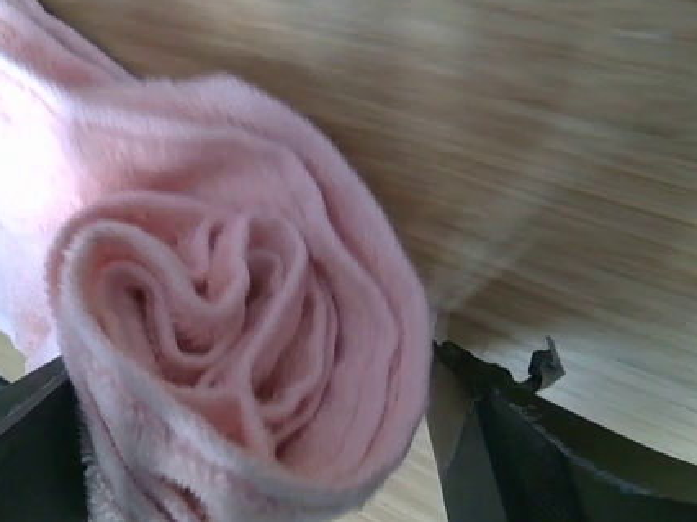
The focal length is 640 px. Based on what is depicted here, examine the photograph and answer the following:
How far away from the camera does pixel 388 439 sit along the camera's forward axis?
0.118m

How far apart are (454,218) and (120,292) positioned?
0.218 ft

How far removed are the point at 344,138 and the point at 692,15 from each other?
0.063 m

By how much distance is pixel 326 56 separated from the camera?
0.122 m

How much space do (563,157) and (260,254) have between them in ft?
0.189

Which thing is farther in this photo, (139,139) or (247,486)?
(139,139)

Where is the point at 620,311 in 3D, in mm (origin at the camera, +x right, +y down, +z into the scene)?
(51, 10, 125)

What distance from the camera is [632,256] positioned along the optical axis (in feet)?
0.383

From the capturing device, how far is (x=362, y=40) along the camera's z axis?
0.383 ft

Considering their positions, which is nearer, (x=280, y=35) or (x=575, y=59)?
(x=575, y=59)

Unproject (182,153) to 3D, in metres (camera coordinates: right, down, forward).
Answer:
(-0.036, -0.023, 0.134)

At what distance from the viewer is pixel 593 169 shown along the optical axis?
4.36 inches

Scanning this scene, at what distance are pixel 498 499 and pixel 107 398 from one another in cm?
6.6

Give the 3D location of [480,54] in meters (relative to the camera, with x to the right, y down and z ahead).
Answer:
(0.021, -0.034, 0.108)

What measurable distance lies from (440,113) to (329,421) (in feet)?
0.197

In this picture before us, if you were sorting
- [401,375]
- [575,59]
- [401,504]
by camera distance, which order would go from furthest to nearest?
[401,504] → [401,375] → [575,59]

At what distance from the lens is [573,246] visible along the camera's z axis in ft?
0.398

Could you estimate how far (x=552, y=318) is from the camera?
5.27 inches

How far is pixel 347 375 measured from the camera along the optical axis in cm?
12.3

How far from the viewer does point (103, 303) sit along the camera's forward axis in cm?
11.2

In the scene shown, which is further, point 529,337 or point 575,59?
point 529,337

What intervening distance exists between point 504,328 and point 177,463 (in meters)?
0.075

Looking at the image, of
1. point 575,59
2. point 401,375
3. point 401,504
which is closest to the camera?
point 575,59
